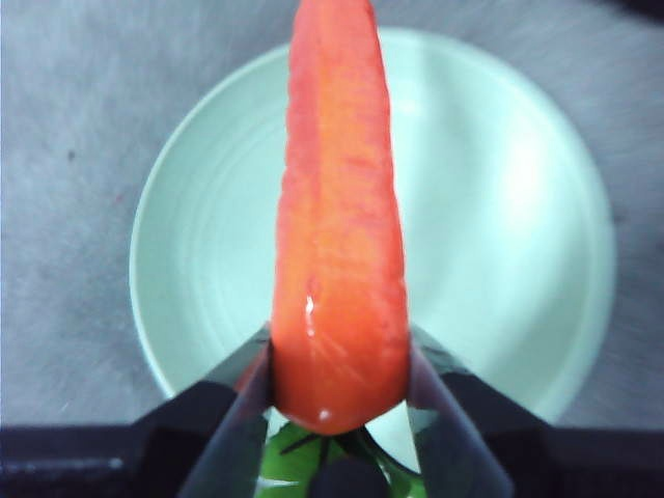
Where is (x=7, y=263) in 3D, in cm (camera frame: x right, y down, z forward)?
(-18.4, 0.8, 26.0)

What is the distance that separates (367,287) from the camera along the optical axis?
113mm

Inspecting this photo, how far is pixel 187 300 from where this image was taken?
0.235m

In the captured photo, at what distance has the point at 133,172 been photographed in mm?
262

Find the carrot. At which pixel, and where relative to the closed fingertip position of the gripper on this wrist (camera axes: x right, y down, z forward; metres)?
(336, 227), offset (-0.001, -0.031, -0.016)

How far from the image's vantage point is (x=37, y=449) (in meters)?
0.062

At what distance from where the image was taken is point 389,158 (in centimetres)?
13.0

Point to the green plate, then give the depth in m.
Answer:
(498,208), 0.215 m

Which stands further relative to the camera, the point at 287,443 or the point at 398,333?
the point at 287,443

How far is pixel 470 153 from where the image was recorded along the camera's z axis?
22.9 cm

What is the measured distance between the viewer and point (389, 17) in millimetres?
262

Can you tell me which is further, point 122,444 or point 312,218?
point 312,218

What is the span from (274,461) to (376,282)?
2.64 inches

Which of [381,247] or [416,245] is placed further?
[416,245]

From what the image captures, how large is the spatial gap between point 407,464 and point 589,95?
7.59 inches

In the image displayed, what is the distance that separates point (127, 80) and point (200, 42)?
0.050m

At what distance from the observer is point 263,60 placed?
0.843 feet

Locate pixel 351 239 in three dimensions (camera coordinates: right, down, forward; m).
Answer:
(0.003, -0.002, 0.117)

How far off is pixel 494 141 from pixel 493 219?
0.036 metres
